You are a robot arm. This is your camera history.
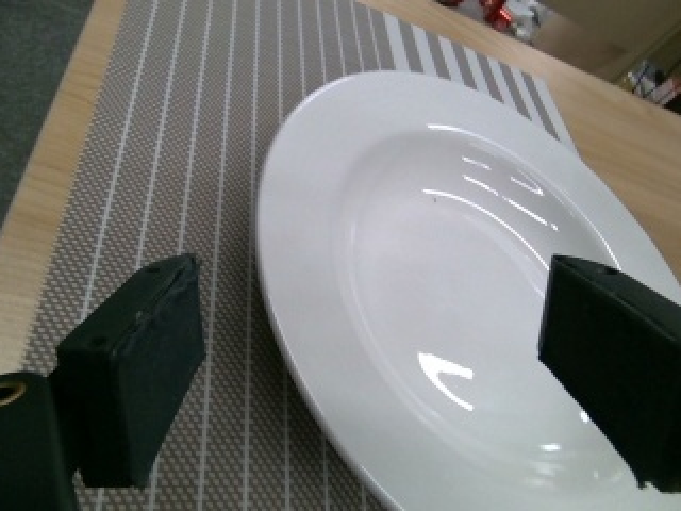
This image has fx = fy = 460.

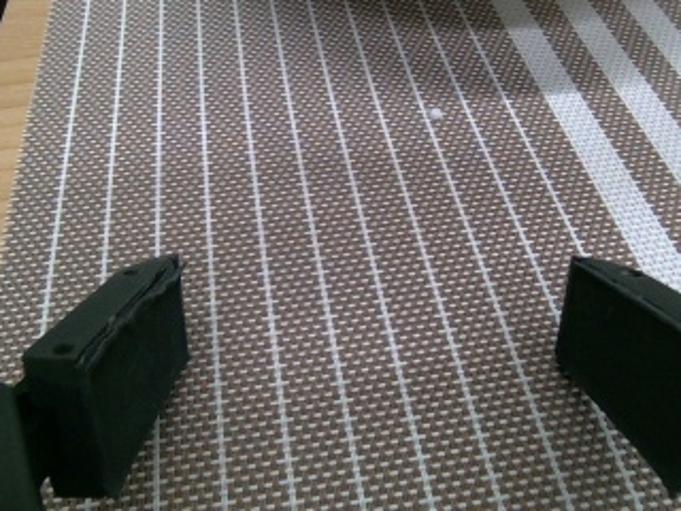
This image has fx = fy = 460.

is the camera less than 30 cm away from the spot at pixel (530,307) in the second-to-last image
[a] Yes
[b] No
a
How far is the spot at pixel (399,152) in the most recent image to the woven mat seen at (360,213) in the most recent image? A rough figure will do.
2 cm.
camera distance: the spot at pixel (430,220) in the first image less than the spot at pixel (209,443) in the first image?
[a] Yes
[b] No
b
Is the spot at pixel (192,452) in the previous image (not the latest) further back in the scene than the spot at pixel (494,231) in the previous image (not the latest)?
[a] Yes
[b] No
b
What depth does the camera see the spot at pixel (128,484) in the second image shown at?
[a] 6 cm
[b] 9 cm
b
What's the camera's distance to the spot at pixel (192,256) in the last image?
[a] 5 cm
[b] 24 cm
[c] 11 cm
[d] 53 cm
c
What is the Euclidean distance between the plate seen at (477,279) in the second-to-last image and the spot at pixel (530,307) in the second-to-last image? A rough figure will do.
3 cm.
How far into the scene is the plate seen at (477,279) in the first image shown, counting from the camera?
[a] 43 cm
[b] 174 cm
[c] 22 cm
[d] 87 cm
c
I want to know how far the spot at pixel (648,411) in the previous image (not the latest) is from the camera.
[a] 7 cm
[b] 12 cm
a
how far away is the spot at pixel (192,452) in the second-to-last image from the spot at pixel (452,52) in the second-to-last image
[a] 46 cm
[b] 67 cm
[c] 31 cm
c
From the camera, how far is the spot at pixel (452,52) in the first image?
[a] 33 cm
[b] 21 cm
a
